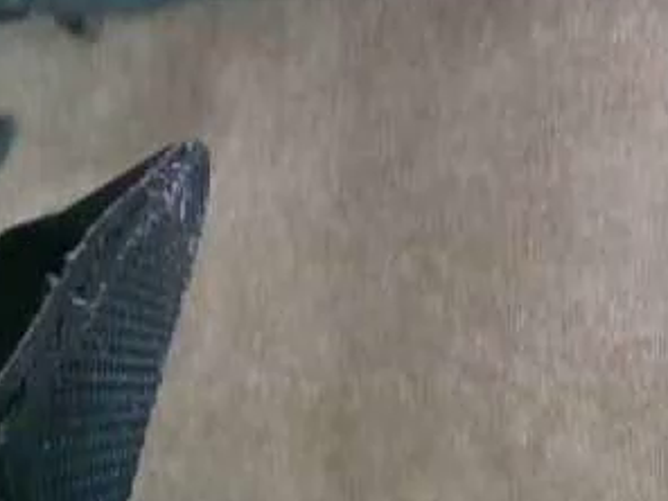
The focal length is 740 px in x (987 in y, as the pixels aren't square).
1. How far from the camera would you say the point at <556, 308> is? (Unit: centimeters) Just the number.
50.3
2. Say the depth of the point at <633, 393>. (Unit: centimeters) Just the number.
46.7
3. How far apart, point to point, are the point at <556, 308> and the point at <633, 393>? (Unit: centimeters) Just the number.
6.7
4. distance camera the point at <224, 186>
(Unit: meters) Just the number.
0.620
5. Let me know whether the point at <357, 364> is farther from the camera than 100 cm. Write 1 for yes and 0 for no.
0
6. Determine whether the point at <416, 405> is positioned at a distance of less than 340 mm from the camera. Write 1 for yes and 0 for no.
0
